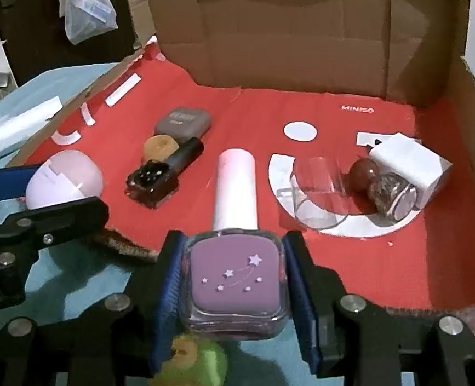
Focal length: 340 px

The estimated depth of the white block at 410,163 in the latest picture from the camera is 23cm.
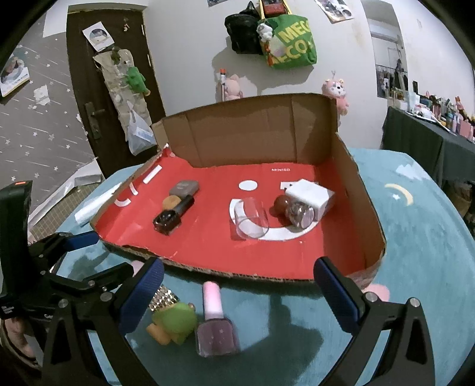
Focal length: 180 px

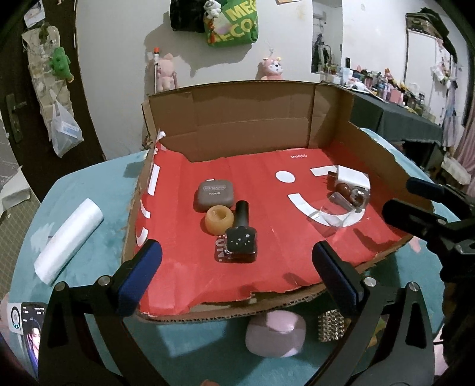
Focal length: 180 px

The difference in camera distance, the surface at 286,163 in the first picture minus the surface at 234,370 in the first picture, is 11cm.
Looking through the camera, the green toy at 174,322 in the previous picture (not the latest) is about 12cm away.
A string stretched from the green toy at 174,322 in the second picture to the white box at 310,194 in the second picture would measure 21cm.
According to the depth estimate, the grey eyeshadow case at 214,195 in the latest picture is 24cm from the camera.
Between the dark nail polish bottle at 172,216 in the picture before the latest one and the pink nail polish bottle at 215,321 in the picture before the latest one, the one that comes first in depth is the pink nail polish bottle.
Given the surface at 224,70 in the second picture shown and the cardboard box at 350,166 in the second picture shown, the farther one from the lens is the surface at 224,70 in the second picture shown.
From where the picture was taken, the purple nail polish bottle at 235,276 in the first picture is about 10cm away.
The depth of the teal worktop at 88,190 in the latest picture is 29cm.
